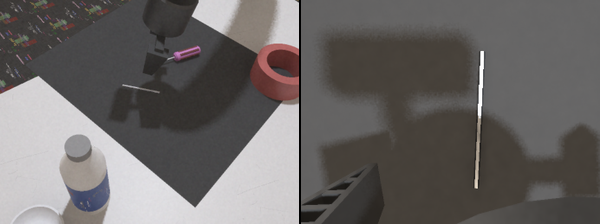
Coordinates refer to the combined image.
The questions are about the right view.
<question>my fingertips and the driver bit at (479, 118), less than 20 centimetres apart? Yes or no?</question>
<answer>yes</answer>
